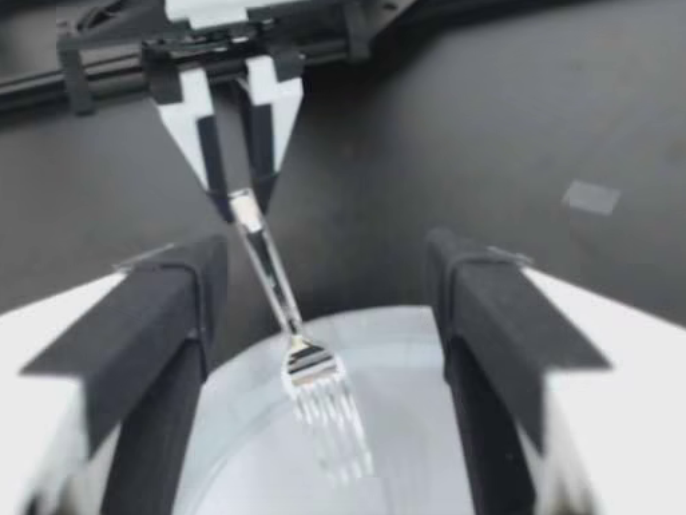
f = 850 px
Tell me: the point at [103, 165] or the point at [223, 504], which is nearer the camera?
the point at [223, 504]
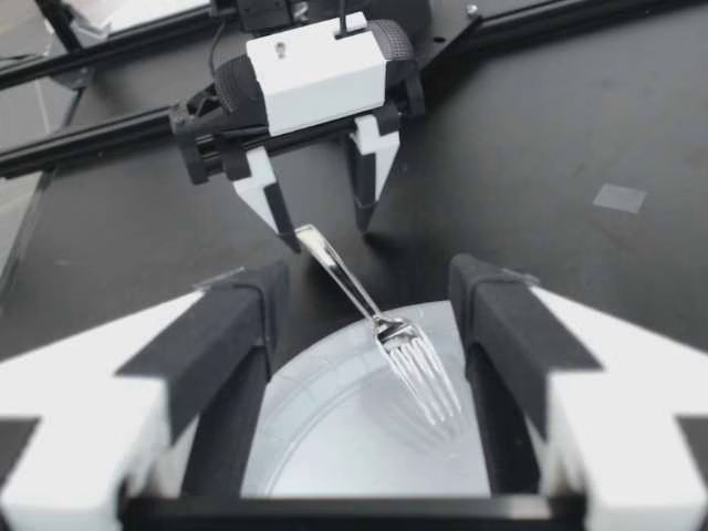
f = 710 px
Tell me: the point at [403, 169] or the point at [169, 84], which is nearer the camera?
the point at [403, 169]
